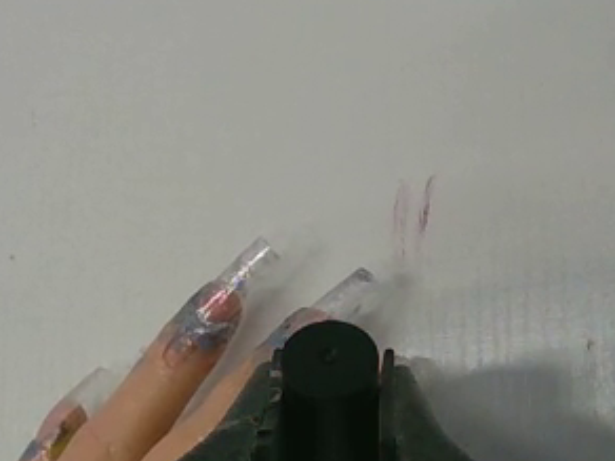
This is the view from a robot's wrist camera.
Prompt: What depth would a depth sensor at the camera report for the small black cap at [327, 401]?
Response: 11.8 cm

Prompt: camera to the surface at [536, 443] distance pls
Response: 14.6 cm

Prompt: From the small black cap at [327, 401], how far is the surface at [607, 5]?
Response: 9.5 cm

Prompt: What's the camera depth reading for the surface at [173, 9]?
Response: 22.9 cm

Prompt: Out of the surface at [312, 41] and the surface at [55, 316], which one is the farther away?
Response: The surface at [55, 316]

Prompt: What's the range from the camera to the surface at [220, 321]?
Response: 17.8 cm

